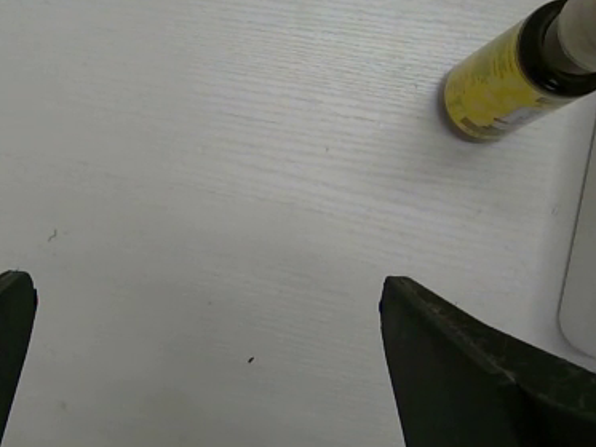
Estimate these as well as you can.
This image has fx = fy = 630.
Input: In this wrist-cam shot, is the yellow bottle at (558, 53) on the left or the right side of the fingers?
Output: right
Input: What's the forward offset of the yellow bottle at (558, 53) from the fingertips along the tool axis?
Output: approx. 9.2 cm
